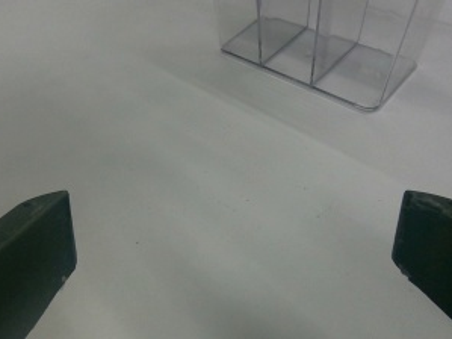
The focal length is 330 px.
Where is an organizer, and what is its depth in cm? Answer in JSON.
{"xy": [342, 44], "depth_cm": 18.8}
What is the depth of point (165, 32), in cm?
28.7
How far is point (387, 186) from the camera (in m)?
0.165
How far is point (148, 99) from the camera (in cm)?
23.8
